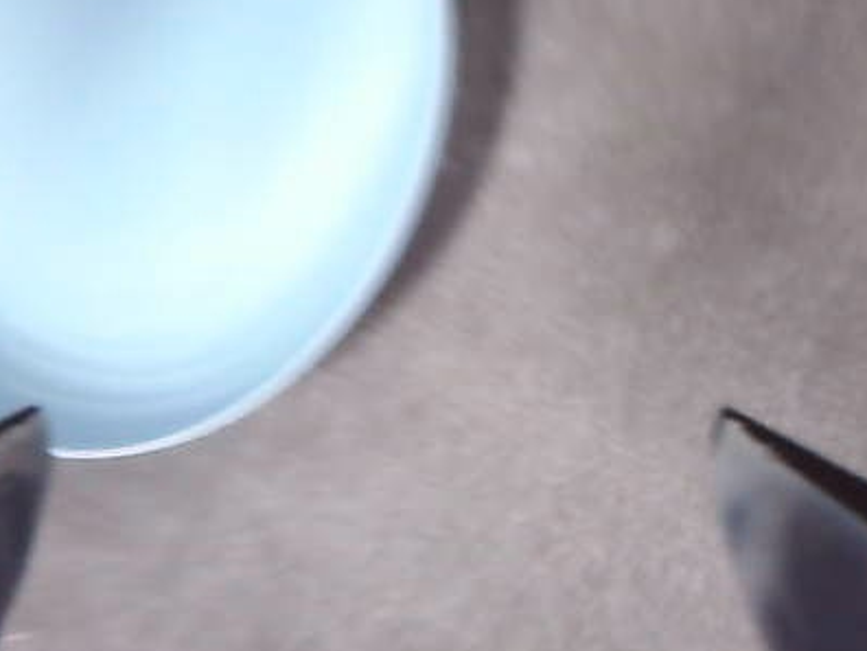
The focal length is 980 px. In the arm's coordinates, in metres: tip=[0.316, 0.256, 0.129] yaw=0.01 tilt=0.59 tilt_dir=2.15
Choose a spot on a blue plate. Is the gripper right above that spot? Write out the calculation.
Blue plate: pixel (119, 86)
Going straight down, the gripper lands at: (537, 401)
Offset right in the image ≈ -0.121 m
Offset up in the image ≈ 0.087 m
Image right, in the arm's axes = (cos(yaw), sin(yaw)) = (cos(0.01), sin(0.01)) = (1.000, 0.010)
Image up, in the arm's axes = (-sin(yaw), cos(yaw)) = (-0.010, 1.000)
Move = offset right × image right + offset up × image up = -0.121 × (1.000, 0.010) + 0.087 × (-0.010, 1.000) = (-0.122, 0.086) m
Goal = tip + move = (0.316, 0.256) + (-0.122, 0.086) = (0.194, 0.342) m
Length of the move = √((-0.122)² + 0.086²) = 0.149 m
Lined up (within 0.02 m)? 0.149 ≥ 0.02, so no
